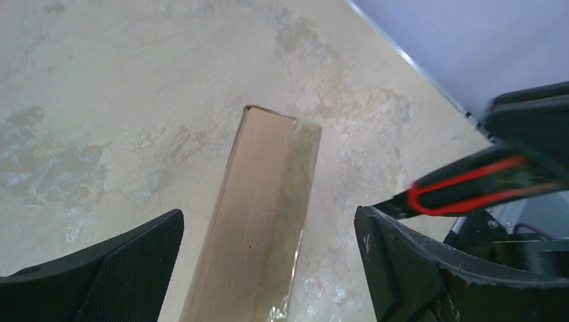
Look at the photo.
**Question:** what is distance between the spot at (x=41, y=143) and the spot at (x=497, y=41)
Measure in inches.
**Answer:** approx. 26.6 inches

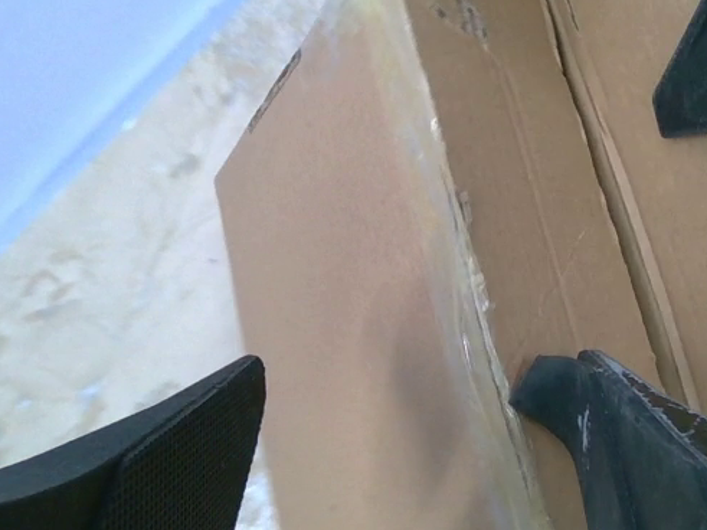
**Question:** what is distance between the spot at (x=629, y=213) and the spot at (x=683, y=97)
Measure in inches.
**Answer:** approx. 1.5 inches

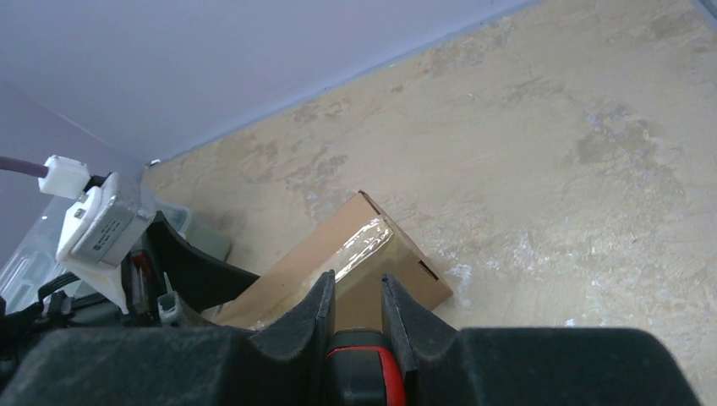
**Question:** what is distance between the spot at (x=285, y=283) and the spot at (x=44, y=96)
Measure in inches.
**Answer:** approx. 32.5 inches

